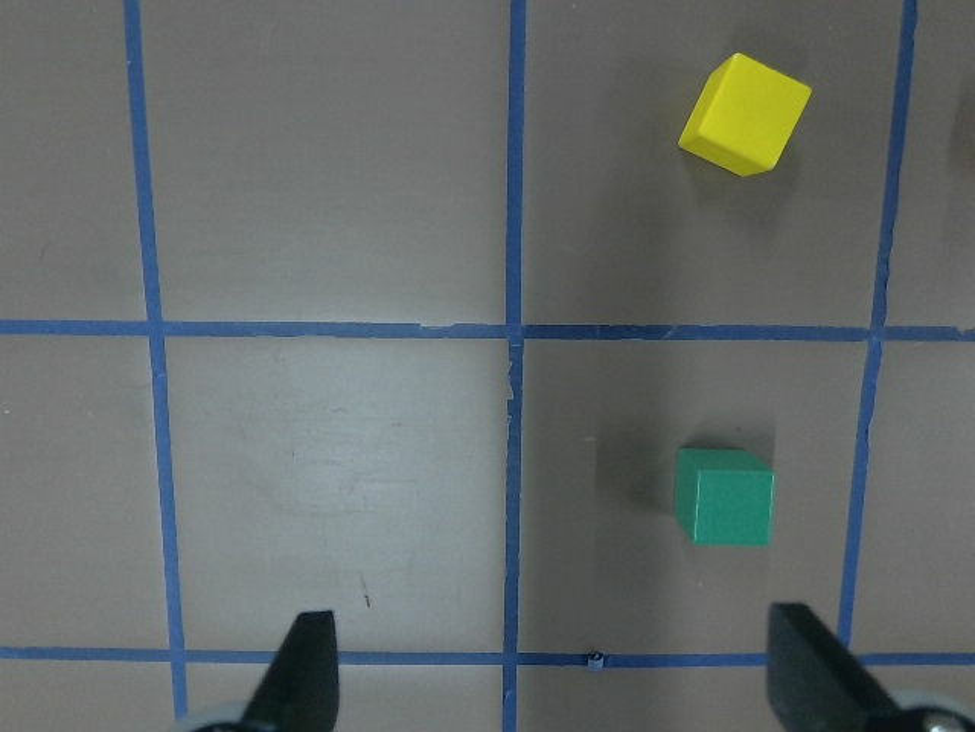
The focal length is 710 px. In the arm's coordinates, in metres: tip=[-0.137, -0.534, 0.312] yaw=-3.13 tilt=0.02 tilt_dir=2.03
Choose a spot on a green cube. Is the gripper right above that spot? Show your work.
Green cube: at (725, 487)
Going straight down, the gripper lands at: (510, 393)
Gap right in the picture ~ 0.130 m
Gap up in the picture ~ -0.054 m
Picture right, in the arm's axes = (cos(yaw), sin(yaw)) = (cos(-3.13), sin(-3.13)) = (-1.000, -0.012)
Picture up, in the arm's axes = (-sin(yaw), cos(yaw)) = (0.012, -1.000)
Move = gap right * picture right + gap up * picture up = 0.130 * (-1.000, -0.012) + (-0.054) * (0.012, -1.000) = (-0.131, 0.052) m
Target = tip + move = (-0.137, -0.534) + (-0.131, 0.052) = (-0.268, -0.482) m
Length of the move = sqrt((-0.131)**2 + 0.052**2) = 0.141 m
Lined up (within 0.02 m)? 0.141 >= 0.02, so no
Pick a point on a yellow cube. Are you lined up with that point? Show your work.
Yellow cube: at (750, 107)
Going straight down, the gripper lands at: (510, 393)
Gap right in the picture ~ 0.136 m
Gap up in the picture ~ 0.169 m
Picture right, in the arm's axes = (cos(yaw), sin(yaw)) = (cos(-3.13), sin(-3.13)) = (-1.000, -0.012)
Picture up, in the arm's axes = (-sin(yaw), cos(yaw)) = (0.012, -1.000)
Move = gap right * picture right + gap up * picture up = 0.136 * (-1.000, -0.012) + 0.169 * (0.012, -1.000) = (-0.134, -0.171) m
Target = tip + move = (-0.137, -0.534) + (-0.134, -0.171) = (-0.271, -0.705) m
Length of the move = sqrt((-0.134)**2 + (-0.171)**2) = 0.217 m
Lined up (within 0.02 m)? 0.217 >= 0.02, so no
